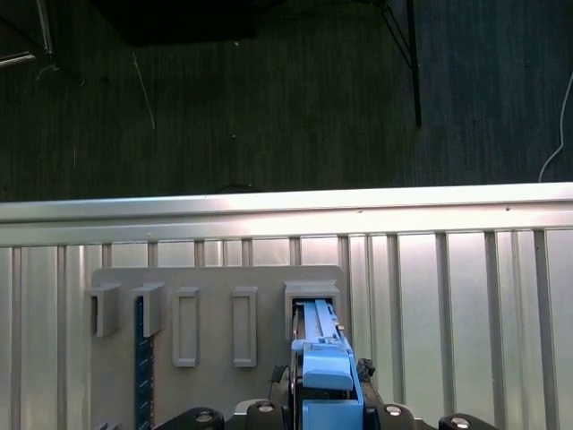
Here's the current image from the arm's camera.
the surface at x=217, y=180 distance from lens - 108.1 centimetres
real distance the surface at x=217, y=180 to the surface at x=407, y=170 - 57.3 centimetres
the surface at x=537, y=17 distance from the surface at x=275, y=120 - 84.9 centimetres
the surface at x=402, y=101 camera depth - 105.7 centimetres
